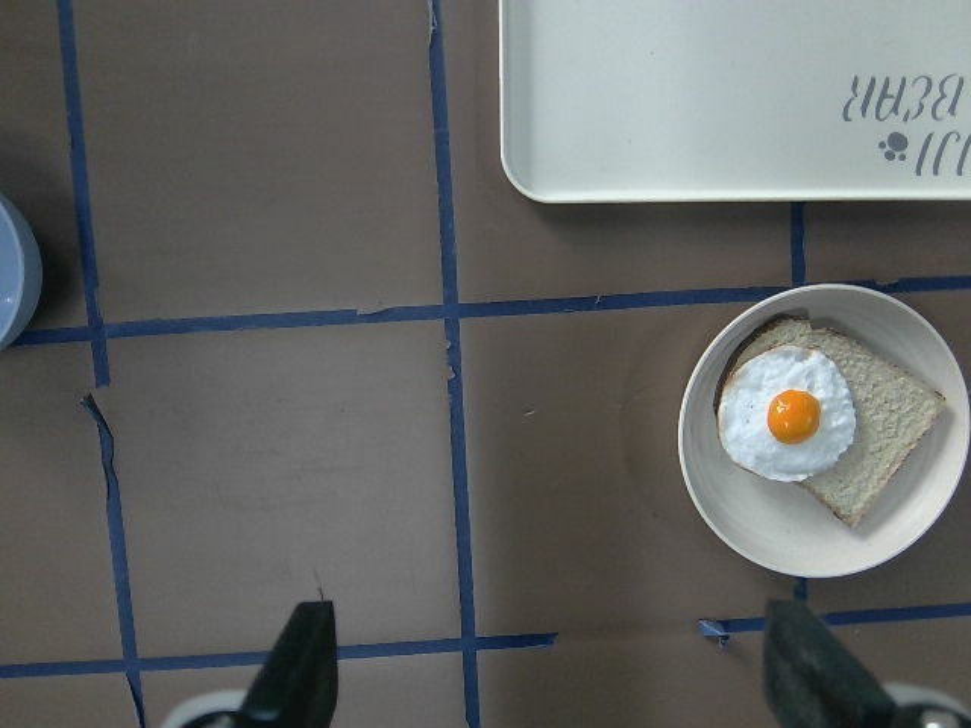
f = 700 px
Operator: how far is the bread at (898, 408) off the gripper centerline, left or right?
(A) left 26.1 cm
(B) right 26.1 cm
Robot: (B) right 26.1 cm
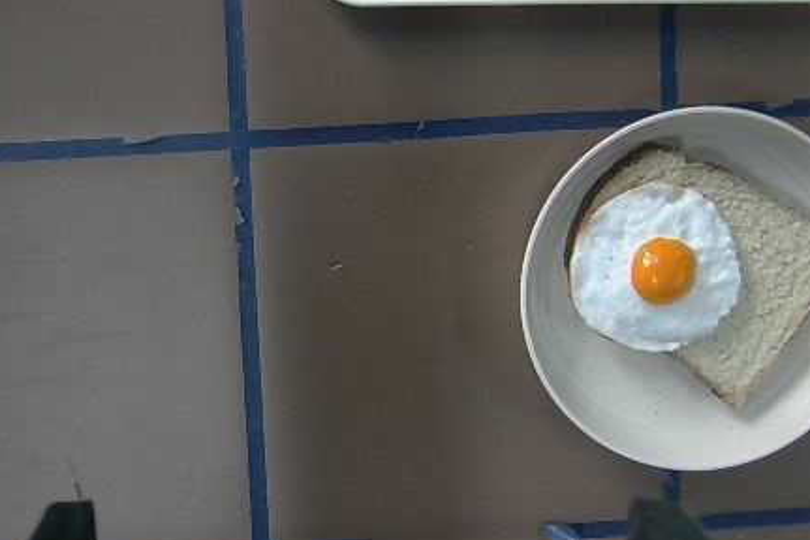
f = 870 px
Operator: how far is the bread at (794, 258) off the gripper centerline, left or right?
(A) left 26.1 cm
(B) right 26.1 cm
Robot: (B) right 26.1 cm
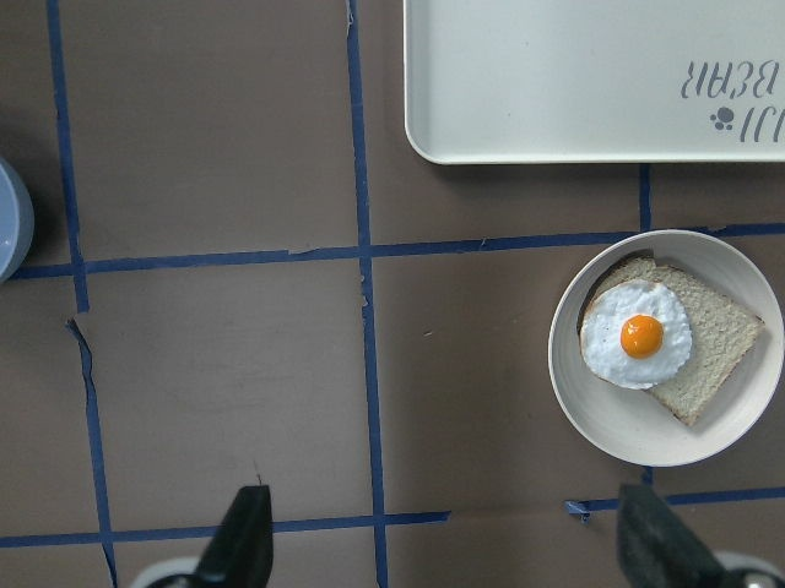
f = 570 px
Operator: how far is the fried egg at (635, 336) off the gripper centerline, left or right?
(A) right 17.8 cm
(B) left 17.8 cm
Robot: (A) right 17.8 cm
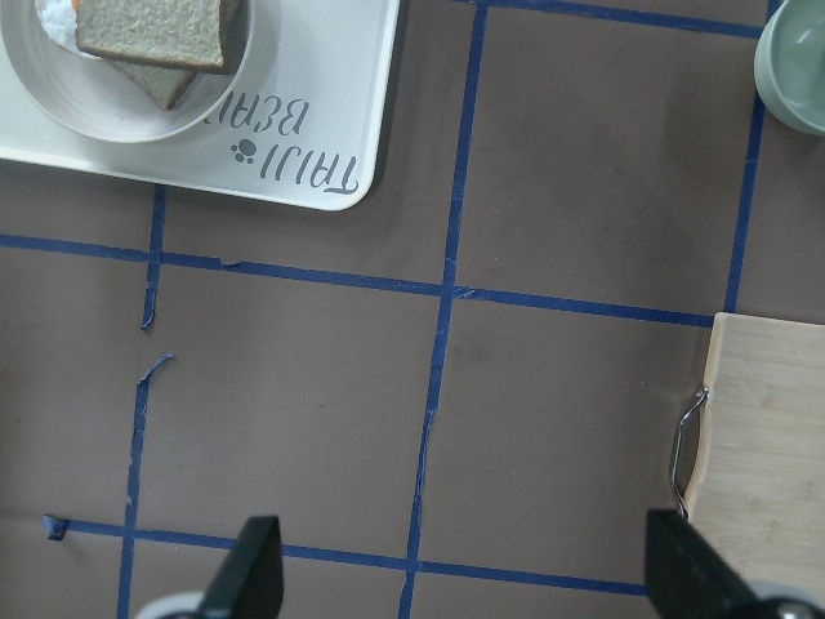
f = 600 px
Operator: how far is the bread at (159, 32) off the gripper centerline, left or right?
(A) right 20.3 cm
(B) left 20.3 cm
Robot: (B) left 20.3 cm
